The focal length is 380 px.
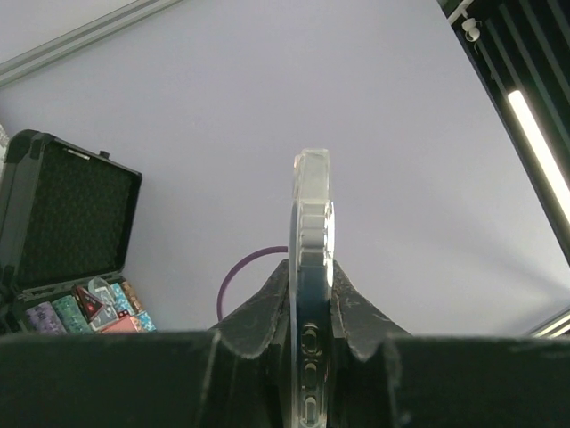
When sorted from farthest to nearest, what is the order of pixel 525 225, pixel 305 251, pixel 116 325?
pixel 525 225 → pixel 116 325 → pixel 305 251

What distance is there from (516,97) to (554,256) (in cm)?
192.4

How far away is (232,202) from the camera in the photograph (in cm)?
83.8

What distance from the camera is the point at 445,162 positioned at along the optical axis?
83.2cm

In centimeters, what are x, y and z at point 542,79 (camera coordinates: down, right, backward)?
(-77.5, 148.7, -207.8)

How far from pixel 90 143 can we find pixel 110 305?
36.0cm

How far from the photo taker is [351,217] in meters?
0.834

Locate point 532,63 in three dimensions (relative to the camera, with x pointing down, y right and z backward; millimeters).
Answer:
(-866, 1423, -2080)

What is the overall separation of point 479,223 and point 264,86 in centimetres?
56.8

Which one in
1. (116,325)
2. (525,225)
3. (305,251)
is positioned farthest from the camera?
(525,225)

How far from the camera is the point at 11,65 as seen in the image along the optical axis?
2.655 feet

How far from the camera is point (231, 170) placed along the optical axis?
838 millimetres

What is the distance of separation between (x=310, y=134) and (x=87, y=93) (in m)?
0.475

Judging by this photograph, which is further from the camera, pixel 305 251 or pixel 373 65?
pixel 373 65

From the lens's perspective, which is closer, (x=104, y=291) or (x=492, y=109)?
(x=104, y=291)

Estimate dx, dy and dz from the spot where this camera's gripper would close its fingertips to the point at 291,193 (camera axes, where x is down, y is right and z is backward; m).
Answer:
(-0.066, 0.006, -0.690)

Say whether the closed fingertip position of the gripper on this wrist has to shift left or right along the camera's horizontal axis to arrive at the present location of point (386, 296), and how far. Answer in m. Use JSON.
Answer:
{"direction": "right", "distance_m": 0.217}

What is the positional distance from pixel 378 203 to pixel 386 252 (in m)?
0.110

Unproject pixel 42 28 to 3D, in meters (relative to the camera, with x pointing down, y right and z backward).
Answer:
(-0.351, -0.459, -0.766)

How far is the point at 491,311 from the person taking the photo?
32.80 inches

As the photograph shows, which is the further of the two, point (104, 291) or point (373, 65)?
point (373, 65)

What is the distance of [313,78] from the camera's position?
0.836m

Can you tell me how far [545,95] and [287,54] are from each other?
198.7 centimetres

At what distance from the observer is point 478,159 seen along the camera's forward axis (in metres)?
0.830

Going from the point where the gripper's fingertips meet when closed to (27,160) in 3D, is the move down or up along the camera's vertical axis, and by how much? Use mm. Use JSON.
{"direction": "up", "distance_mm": 87}

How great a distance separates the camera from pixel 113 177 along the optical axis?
0.730 meters

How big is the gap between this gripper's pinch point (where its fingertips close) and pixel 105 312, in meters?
0.609
